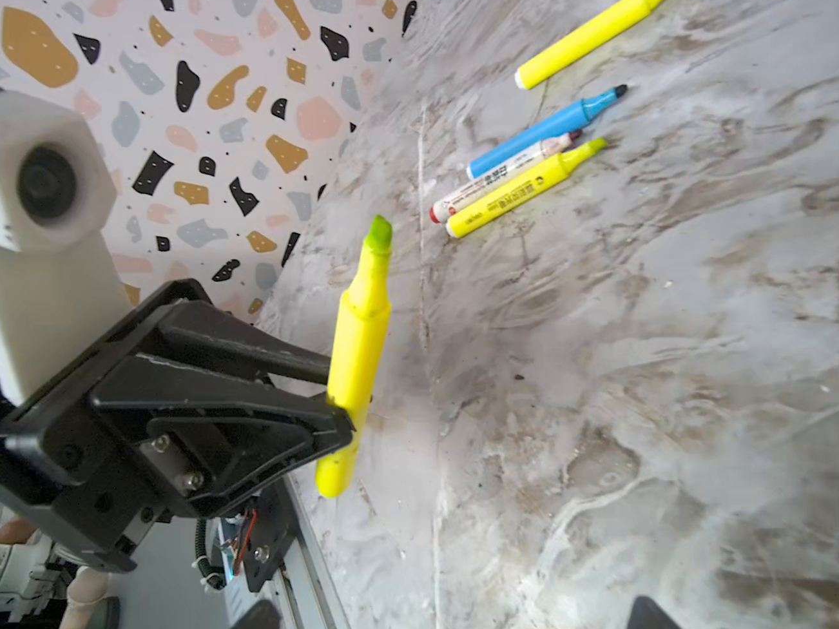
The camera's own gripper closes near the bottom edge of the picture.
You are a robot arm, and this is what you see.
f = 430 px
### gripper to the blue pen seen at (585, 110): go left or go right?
right

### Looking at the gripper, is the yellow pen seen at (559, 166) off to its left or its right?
right

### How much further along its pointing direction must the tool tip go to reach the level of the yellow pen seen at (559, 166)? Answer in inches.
9.2

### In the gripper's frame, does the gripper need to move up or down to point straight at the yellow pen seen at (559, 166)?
up

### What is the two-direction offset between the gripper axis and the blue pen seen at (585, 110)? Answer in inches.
right: 3.4 and up: 4.1

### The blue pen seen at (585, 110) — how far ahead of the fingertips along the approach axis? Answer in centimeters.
25.0

